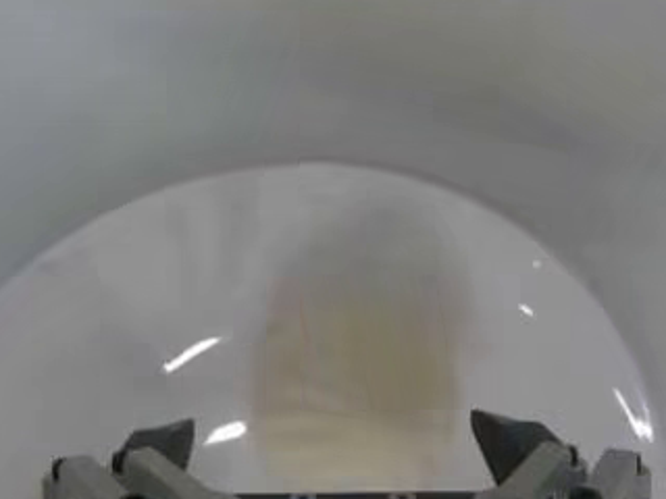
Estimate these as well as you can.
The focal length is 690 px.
The direct distance between the pale oblong handle seen at (363, 346) and the surface at (377, 429) works out to 34 mm.
Looking through the camera, the pale oblong handle seen at (363, 346) is about 265 mm away.
The distance from the camera to the surface at (365, 44) is 273 mm.
The surface at (244, 425) and the surface at (623, 329) are 172 mm apart.
Of the surface at (240, 479) and the surface at (623, 329), the camera is closer to the surface at (240, 479).
Relative to the camera, the surface at (132, 67) sits at a depth of 247 mm.
From the lens, the surface at (329, 468) is about 263 mm away.
The surface at (377, 429) lies at roughly 268 mm from the camera.
